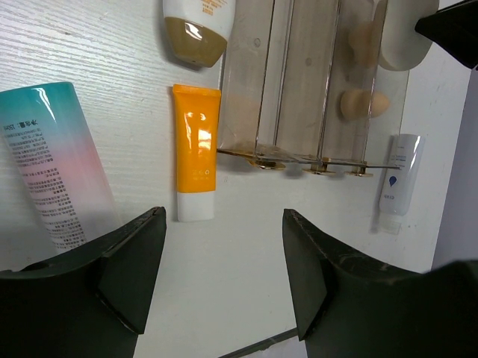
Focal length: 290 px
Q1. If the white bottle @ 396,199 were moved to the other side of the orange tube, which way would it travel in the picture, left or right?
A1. left

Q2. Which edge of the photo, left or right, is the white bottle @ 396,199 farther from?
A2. left

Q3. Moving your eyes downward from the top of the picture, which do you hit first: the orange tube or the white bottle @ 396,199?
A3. the orange tube

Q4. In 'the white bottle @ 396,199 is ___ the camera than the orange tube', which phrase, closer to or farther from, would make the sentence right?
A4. farther from

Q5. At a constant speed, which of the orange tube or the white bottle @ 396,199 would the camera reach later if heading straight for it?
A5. the white bottle

